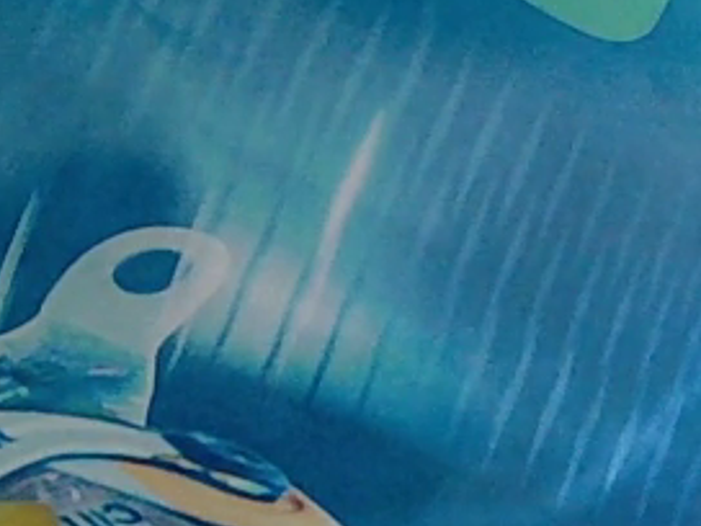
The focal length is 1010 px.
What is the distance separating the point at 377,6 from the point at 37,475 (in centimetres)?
7.9

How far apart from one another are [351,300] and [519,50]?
0.05 metres

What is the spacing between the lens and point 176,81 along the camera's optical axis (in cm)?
14.5

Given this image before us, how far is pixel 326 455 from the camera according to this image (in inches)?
5.95

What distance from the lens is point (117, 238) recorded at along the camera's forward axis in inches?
5.65

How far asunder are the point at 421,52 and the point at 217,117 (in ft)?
0.10

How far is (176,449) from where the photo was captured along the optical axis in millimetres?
146

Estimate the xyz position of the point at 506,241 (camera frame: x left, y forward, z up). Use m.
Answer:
(-0.024, 0.157, 0.003)

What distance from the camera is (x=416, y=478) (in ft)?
0.51

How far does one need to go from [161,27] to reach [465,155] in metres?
0.05

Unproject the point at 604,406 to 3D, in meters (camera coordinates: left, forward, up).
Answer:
(-0.041, 0.162, -0.023)

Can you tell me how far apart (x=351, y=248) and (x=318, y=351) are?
0.051ft

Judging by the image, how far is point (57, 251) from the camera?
0.465 ft

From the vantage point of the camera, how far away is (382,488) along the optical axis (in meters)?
0.15

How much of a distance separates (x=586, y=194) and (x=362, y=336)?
0.04m

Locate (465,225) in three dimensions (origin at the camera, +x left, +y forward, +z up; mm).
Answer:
(-18, 155, 6)

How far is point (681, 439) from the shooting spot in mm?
165

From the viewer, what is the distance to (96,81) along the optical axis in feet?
0.47
